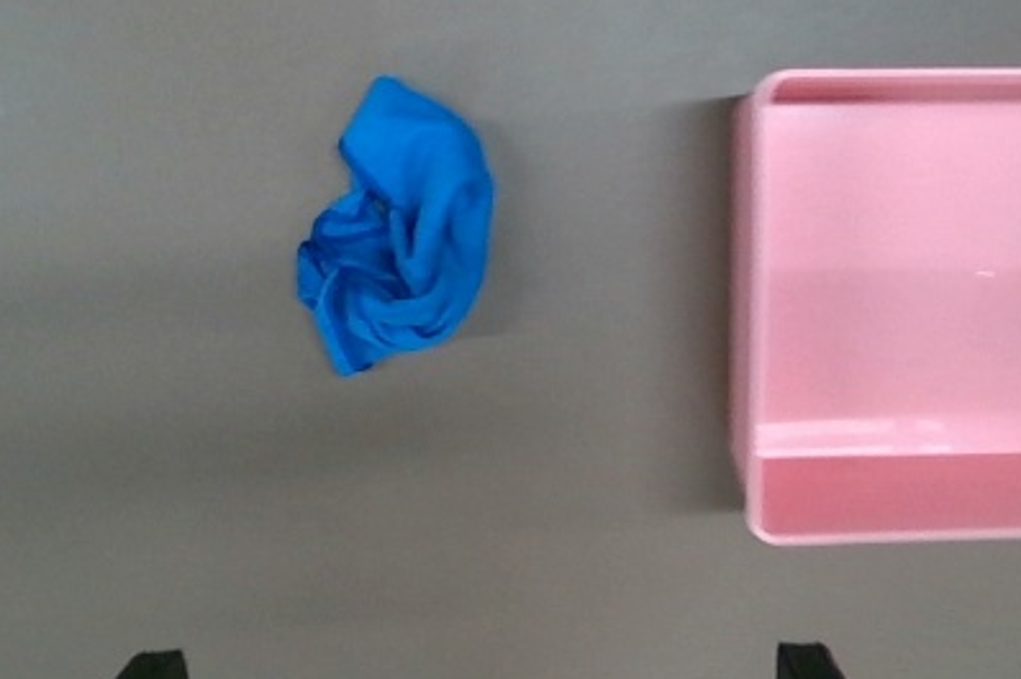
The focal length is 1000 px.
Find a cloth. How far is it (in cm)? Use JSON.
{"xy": [393, 260], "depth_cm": 56.7}
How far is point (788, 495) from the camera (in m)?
0.57
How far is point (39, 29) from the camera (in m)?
0.56
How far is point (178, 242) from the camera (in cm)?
58.6
